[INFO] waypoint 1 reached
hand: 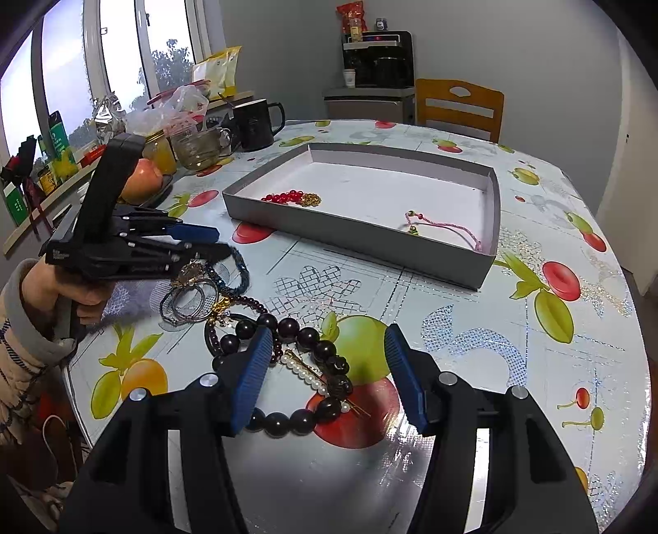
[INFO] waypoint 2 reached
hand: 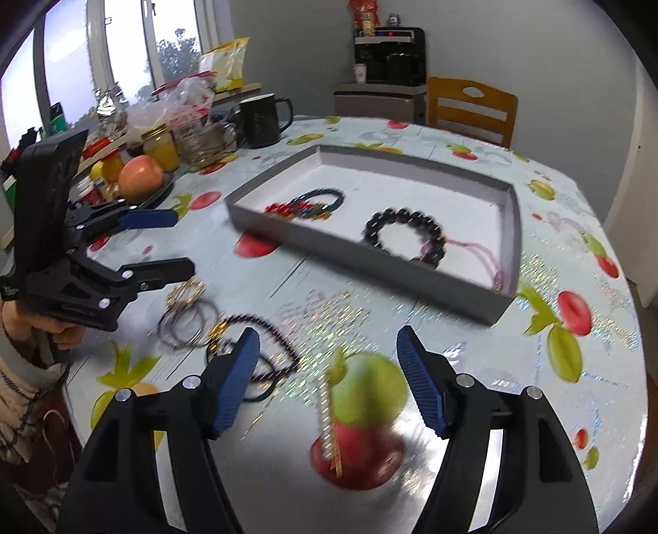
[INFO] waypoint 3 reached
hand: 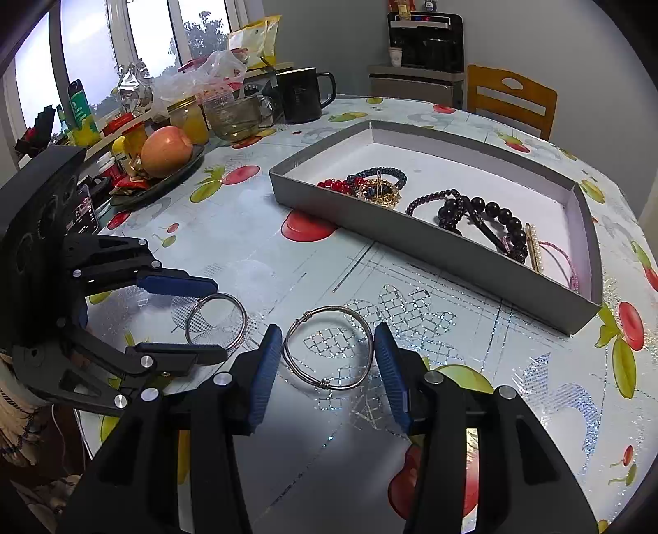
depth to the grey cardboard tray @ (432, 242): 0.15m
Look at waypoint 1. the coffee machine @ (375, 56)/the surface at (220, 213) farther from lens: the coffee machine @ (375, 56)
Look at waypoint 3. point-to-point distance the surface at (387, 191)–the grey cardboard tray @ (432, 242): 0.09m
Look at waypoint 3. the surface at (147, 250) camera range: 0.16m
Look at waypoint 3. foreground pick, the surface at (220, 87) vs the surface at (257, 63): the surface at (220, 87)
